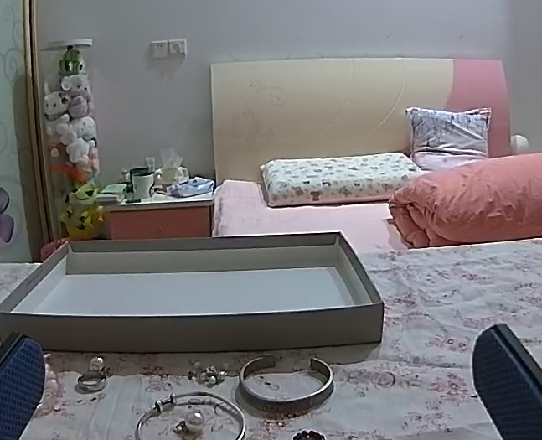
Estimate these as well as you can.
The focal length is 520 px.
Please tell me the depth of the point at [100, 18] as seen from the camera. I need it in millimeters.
2224 mm.
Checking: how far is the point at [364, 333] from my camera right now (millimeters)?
401 mm.
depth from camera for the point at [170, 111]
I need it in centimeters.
235.2 cm.
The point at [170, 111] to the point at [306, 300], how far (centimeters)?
201.3 cm.
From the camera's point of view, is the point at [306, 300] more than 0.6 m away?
No.
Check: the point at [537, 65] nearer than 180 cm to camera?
No.
